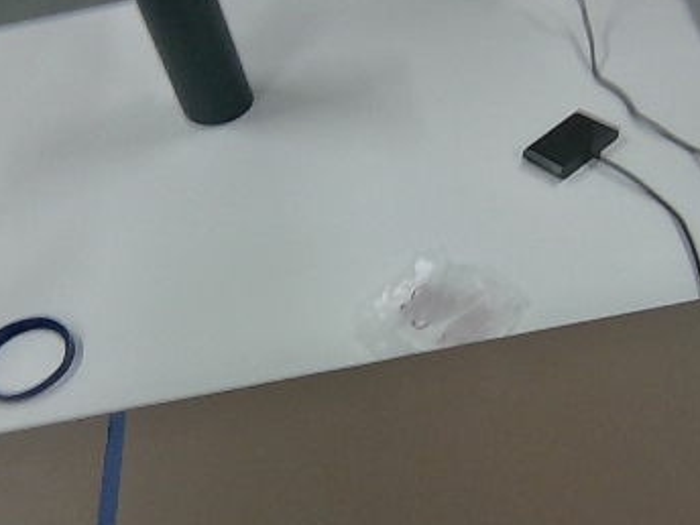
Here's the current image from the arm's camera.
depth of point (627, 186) 64.7 centimetres
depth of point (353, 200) 69.7 centimetres
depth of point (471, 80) 76.3 centimetres
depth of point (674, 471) 44.0 centimetres
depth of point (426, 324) 60.0 centimetres
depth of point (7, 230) 75.3 centimetres
